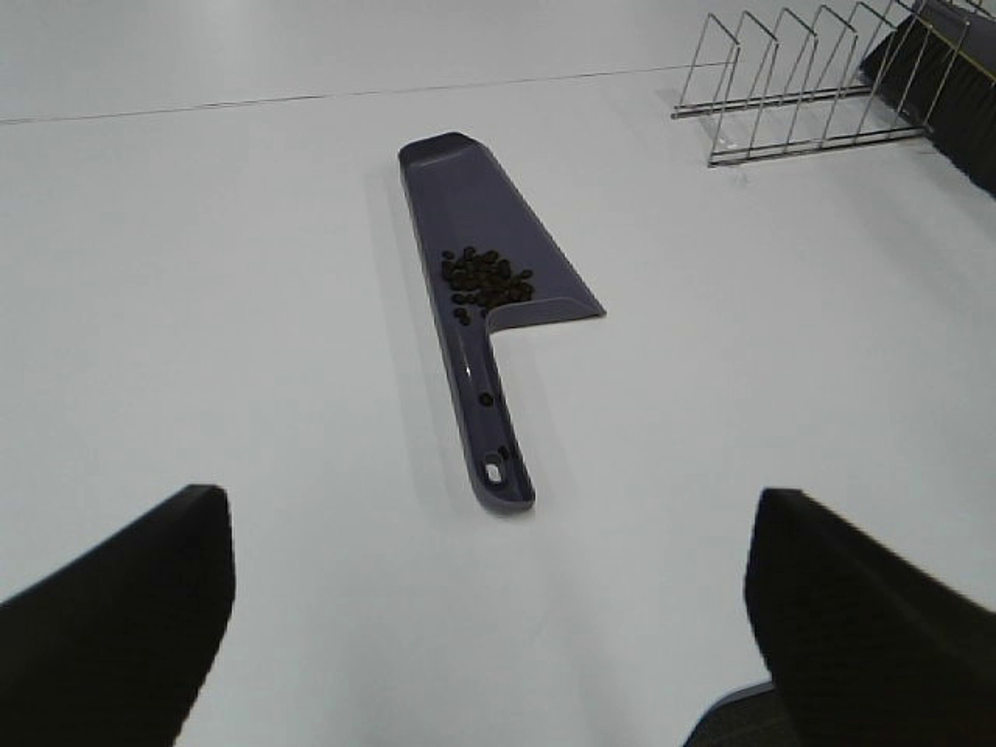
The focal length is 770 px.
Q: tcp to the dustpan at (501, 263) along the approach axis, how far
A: 419 mm
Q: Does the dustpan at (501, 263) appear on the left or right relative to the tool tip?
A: Right
